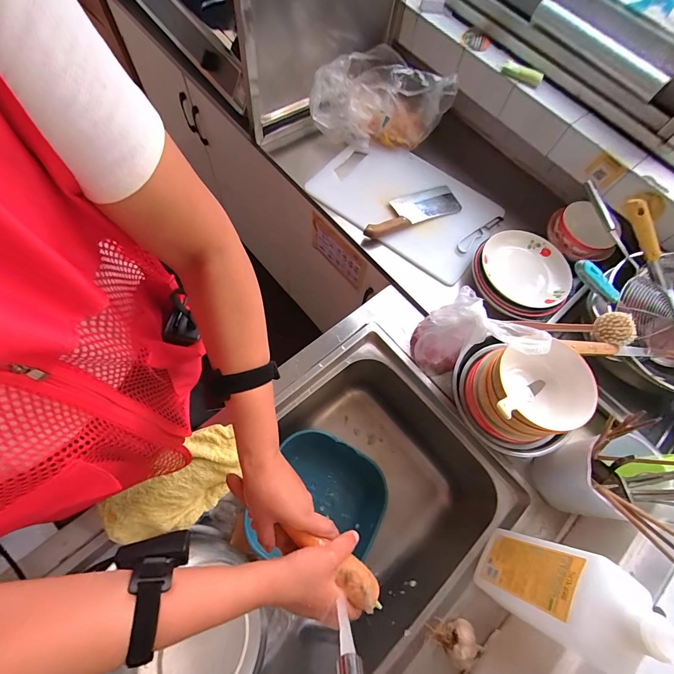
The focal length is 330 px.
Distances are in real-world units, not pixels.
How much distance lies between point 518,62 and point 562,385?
0.711 meters

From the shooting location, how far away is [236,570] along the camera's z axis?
346mm

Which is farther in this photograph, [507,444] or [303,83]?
[303,83]

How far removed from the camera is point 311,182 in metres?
0.784

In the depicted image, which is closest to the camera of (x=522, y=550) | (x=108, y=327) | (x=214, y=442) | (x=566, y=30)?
(x=108, y=327)

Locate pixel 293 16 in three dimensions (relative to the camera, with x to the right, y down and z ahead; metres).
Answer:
(-0.099, -0.729, 0.755)

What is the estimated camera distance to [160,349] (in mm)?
388

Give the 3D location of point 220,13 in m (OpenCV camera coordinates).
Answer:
(-0.280, -0.778, 0.798)

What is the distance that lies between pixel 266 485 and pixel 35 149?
1.126ft

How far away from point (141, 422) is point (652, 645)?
550 mm

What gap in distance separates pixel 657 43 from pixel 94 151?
1.059 meters

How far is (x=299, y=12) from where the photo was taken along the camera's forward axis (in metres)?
0.762

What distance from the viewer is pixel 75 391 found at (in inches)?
11.69

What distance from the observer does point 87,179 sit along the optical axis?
8.72 inches

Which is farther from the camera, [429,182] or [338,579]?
[429,182]

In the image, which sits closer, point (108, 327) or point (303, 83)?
point (108, 327)

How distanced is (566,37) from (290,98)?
1.974ft

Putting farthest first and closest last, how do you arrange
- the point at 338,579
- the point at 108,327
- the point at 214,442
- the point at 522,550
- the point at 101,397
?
the point at 214,442 > the point at 522,550 > the point at 338,579 > the point at 101,397 > the point at 108,327

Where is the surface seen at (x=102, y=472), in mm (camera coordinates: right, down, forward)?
(-230, 133, 326)

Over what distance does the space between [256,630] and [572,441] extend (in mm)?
616

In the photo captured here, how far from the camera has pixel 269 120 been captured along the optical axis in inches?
34.98

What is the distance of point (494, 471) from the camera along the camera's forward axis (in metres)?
0.613

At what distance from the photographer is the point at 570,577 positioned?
37.5 cm
